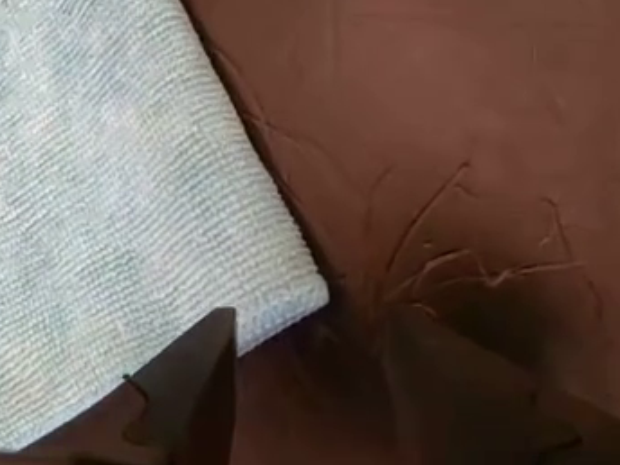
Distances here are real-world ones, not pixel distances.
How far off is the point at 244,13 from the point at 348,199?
53 mm

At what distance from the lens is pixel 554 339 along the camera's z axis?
12.3 cm

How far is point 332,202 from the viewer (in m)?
0.135

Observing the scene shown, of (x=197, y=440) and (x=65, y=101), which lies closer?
(x=197, y=440)

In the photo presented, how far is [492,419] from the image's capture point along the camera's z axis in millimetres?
69

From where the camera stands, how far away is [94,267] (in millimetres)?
135

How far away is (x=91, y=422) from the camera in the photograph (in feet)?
0.199

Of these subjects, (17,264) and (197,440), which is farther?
(17,264)

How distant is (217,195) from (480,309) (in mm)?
61

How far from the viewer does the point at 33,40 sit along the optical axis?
0.140m

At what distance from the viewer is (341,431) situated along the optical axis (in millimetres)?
130

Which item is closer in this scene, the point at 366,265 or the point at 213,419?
the point at 213,419

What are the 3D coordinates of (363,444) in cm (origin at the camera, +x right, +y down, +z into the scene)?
(1.1, 4.6, 12.9)

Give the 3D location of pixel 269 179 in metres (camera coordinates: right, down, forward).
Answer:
(-0.009, -0.012, 0.132)

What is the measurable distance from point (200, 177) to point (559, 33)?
0.270 feet

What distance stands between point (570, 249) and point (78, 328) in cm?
11.0

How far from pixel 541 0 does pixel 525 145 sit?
31 mm

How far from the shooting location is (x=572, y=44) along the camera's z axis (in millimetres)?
127

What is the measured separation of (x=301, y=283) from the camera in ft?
0.406

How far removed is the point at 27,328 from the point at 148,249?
0.039 metres

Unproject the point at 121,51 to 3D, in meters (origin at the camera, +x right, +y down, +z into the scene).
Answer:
(-0.045, -0.043, 0.136)
